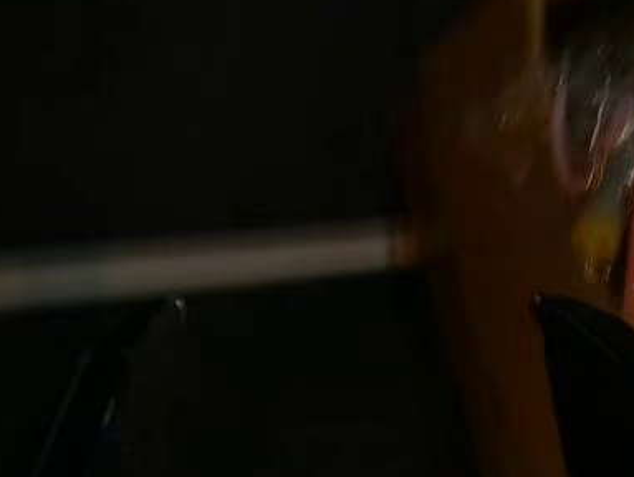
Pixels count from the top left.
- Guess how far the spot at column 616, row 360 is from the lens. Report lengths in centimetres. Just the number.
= 8.8
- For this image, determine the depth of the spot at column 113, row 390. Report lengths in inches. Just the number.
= 3.2
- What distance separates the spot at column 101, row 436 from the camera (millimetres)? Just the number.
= 76
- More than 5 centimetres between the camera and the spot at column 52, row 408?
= yep
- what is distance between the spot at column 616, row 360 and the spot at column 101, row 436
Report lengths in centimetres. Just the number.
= 6.4
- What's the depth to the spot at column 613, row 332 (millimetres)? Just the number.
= 95
